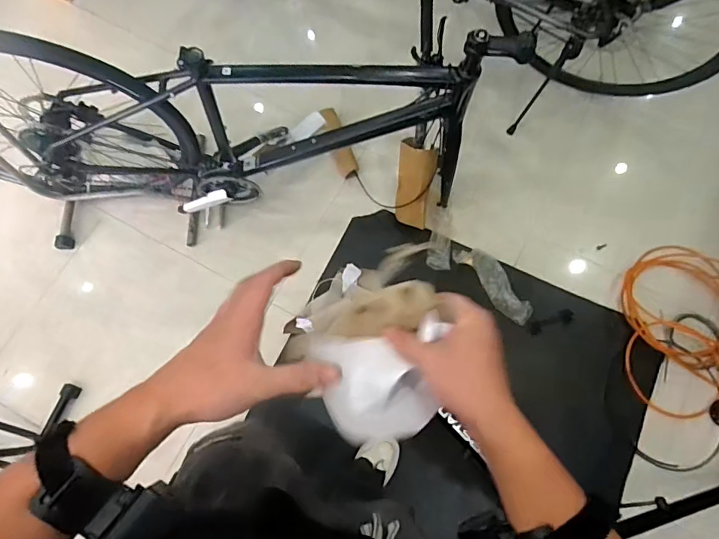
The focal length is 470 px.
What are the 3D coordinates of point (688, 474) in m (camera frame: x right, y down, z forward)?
(0.923, 0.575, 1.325)

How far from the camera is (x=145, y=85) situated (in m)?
1.042

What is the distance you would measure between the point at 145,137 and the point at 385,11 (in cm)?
110.7

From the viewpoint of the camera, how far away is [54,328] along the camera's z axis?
56.61 inches

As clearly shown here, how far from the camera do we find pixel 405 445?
1.266 m

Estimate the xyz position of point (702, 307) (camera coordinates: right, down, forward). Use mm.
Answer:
(1051, 116, 1449)

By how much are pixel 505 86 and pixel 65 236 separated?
5.122 feet

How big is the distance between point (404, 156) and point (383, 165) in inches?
9.09

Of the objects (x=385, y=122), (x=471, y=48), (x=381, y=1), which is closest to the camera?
(x=471, y=48)

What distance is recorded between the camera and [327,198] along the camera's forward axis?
156.1 centimetres

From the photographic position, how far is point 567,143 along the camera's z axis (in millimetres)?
1685

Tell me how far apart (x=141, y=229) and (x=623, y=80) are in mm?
1653

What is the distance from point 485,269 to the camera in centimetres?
140.3

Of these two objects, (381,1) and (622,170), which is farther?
(381,1)

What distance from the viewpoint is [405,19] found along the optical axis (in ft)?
6.110

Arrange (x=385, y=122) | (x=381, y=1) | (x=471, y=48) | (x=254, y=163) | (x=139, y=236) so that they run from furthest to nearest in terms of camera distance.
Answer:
(x=381, y=1) → (x=139, y=236) → (x=254, y=163) → (x=385, y=122) → (x=471, y=48)

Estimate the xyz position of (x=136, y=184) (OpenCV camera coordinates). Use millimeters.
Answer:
(-699, -268, 1483)

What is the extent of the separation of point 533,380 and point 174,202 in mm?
1240

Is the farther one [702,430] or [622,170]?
[622,170]

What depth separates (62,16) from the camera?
1758 mm

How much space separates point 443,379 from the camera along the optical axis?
15.17 inches

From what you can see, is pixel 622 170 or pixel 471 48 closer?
pixel 471 48

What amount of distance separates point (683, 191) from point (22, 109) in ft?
6.505
